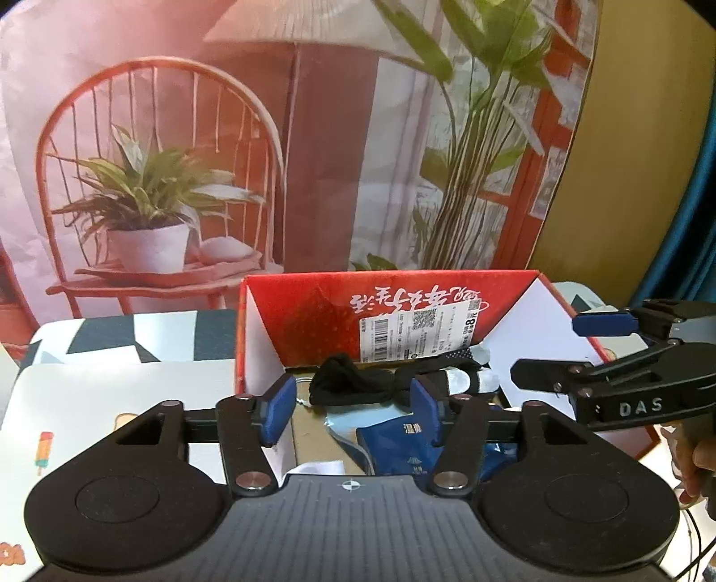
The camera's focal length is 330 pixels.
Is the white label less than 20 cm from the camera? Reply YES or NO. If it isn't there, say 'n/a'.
NO
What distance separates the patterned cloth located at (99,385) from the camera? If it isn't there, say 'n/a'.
27.8 cm
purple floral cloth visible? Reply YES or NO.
NO
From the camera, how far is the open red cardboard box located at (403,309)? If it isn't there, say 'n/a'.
30.2 cm
